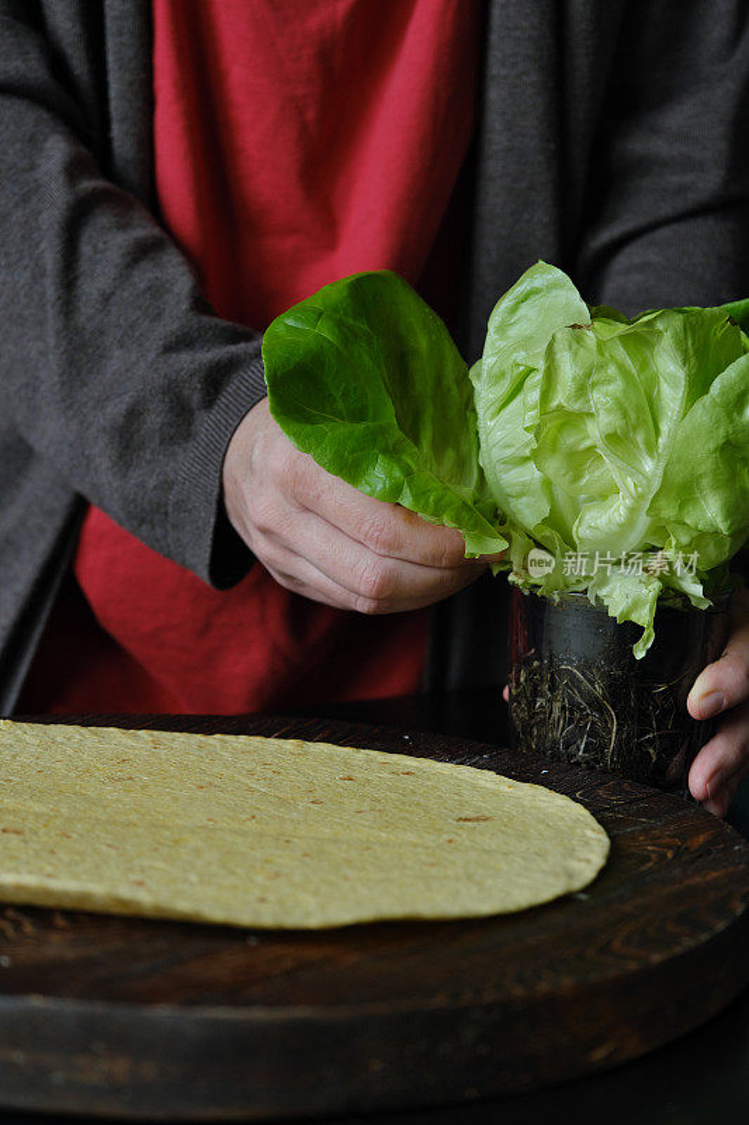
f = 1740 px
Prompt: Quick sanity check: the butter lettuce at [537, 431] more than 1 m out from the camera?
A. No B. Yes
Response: A

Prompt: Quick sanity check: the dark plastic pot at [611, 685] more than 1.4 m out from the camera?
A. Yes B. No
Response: B

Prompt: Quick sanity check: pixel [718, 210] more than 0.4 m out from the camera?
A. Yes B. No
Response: A

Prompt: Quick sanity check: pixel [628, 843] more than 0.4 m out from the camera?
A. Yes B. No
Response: A

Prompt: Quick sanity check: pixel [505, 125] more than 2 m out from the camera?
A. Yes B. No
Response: B

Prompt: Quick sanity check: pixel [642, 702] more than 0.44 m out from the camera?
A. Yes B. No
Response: A

